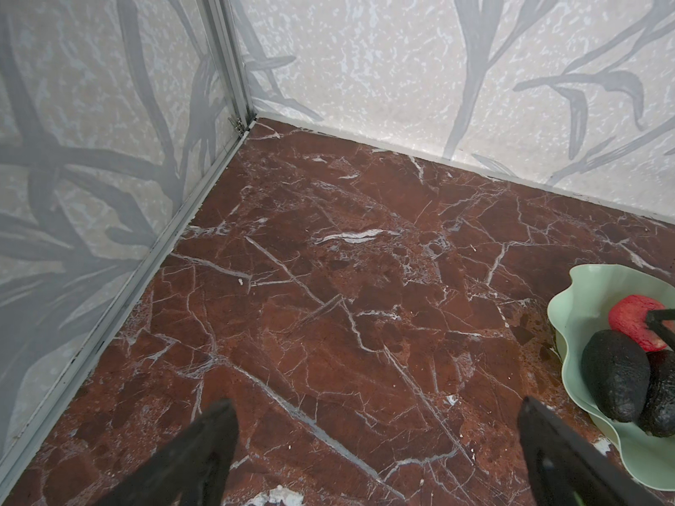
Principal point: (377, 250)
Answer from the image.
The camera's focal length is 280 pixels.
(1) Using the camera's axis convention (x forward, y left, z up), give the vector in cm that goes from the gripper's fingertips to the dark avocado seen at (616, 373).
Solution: (21.2, -25.9, -7.2)
